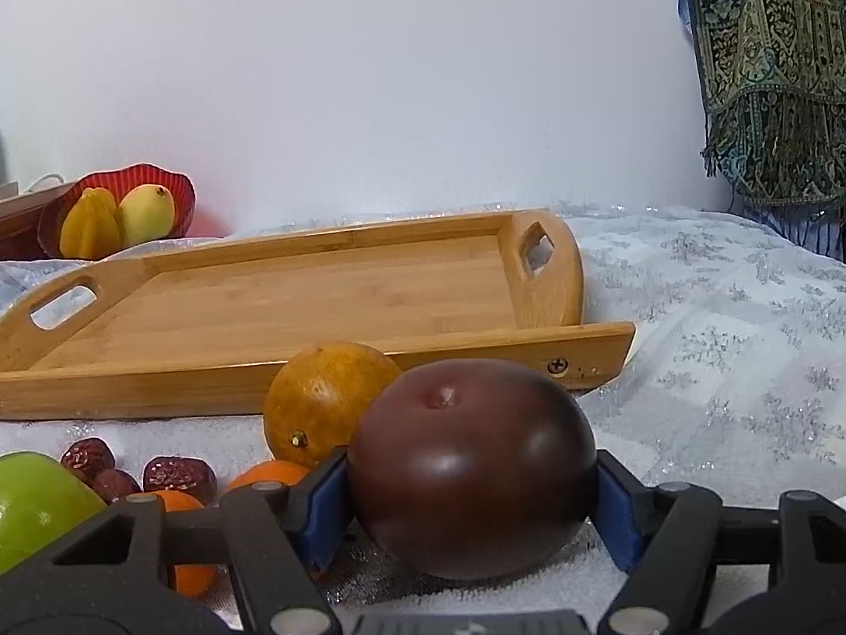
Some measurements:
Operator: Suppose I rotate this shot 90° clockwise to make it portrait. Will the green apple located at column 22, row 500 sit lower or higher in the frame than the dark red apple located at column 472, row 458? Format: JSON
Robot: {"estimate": "higher"}
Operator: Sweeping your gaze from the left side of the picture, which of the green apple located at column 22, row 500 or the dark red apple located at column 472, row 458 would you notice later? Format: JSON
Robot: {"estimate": "the dark red apple"}
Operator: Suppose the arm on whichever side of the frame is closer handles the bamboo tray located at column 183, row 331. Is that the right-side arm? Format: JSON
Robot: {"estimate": "no"}
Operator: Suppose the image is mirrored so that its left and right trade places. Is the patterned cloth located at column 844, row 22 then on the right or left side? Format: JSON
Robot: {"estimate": "left"}
